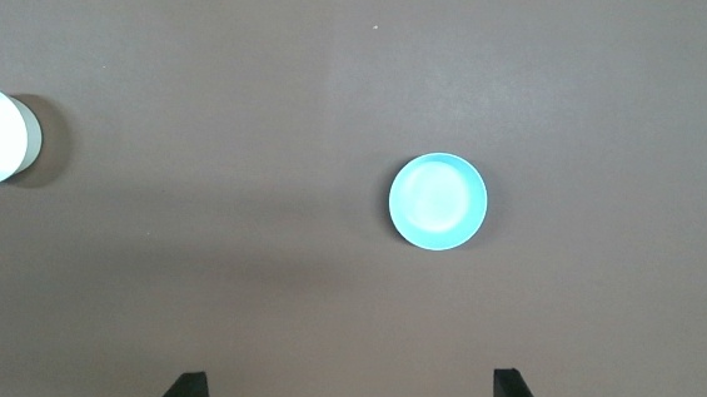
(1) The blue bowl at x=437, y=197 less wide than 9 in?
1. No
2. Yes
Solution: 2
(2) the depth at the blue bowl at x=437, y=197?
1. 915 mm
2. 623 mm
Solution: 2
